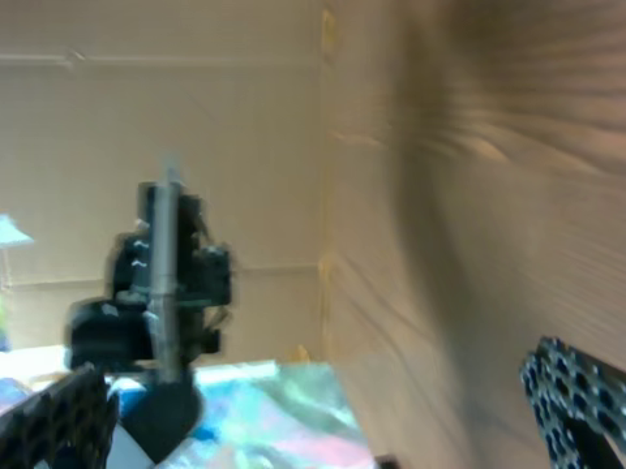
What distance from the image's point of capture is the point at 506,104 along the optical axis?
0.941 feet

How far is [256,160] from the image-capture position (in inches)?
29.91

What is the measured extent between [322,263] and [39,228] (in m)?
0.514

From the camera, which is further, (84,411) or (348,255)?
(348,255)

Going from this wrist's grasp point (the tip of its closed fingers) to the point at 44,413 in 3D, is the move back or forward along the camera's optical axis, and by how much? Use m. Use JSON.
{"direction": "back", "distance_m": 0.022}

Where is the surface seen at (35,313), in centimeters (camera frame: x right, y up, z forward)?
(-51.1, -14.6, 76.2)

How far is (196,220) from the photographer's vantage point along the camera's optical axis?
0.340 meters

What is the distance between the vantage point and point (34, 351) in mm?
782

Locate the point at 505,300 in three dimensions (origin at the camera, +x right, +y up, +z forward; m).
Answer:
(0.135, -0.046, 0.300)

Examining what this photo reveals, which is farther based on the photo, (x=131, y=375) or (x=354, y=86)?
(x=354, y=86)

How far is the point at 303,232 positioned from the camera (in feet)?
2.669

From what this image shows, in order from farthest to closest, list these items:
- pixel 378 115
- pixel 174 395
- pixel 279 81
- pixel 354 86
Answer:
pixel 279 81 > pixel 354 86 > pixel 378 115 > pixel 174 395

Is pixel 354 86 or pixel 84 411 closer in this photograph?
pixel 84 411

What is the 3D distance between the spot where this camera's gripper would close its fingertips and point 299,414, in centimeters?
92.0

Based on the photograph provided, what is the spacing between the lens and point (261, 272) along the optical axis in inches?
32.20

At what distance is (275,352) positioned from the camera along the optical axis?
876 mm

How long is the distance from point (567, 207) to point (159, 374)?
324 mm

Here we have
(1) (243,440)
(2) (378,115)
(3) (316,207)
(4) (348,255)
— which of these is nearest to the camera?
(2) (378,115)

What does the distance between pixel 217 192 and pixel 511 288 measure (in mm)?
572

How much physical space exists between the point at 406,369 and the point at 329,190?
38.2 cm

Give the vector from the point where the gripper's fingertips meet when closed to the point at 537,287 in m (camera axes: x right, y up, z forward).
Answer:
(0.143, 0.001, 0.172)

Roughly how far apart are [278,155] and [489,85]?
0.501 m

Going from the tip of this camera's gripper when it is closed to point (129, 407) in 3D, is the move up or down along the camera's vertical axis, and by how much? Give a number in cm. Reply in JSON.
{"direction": "down", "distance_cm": 10.7}

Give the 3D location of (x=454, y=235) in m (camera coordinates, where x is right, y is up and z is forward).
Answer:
(0.119, -0.001, 0.361)

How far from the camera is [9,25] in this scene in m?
0.636

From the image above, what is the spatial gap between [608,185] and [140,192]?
694 mm

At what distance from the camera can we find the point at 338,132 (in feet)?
2.282
